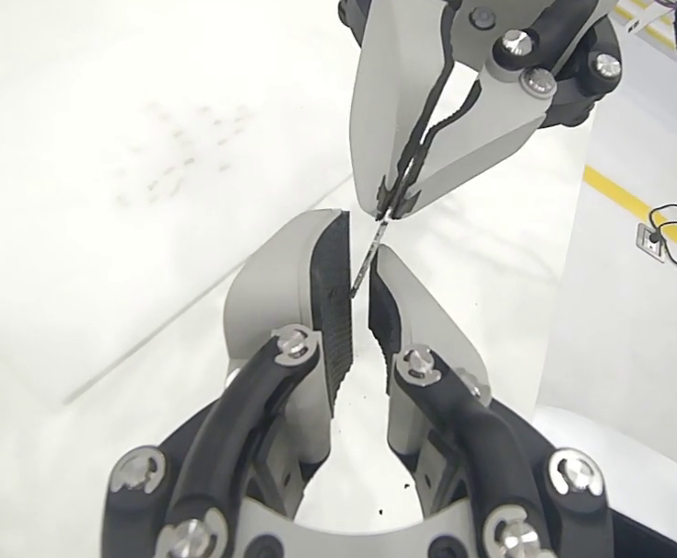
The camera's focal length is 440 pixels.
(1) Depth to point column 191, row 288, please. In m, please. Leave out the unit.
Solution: 0.263
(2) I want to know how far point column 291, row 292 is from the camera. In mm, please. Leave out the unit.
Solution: 105
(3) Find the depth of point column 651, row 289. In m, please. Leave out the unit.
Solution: 1.420
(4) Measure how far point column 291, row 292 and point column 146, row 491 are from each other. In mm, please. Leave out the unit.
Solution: 48
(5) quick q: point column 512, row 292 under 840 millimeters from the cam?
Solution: yes
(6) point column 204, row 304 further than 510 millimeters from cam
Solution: no
